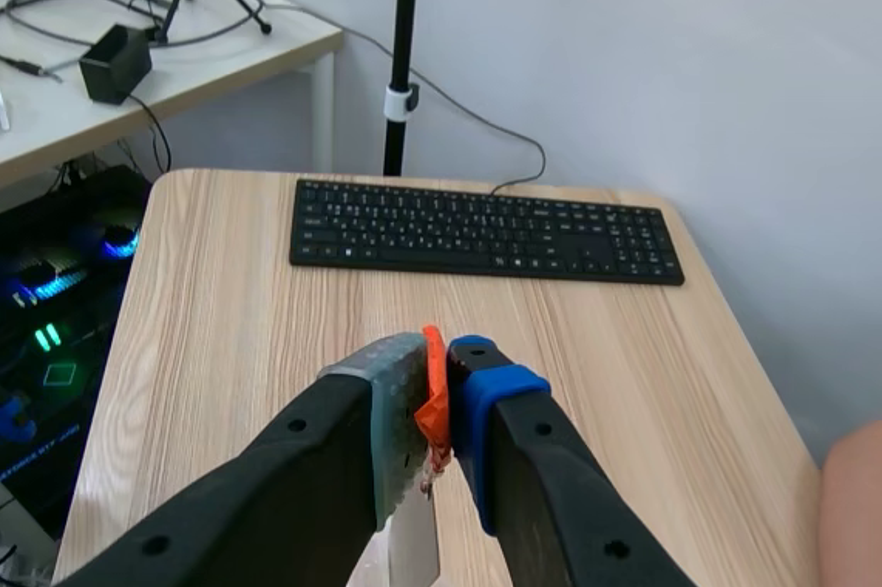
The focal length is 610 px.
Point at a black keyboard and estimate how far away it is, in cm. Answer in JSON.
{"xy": [352, 226], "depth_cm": 60.2}
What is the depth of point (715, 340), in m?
0.62
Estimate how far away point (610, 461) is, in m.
0.51
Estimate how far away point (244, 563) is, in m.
0.07
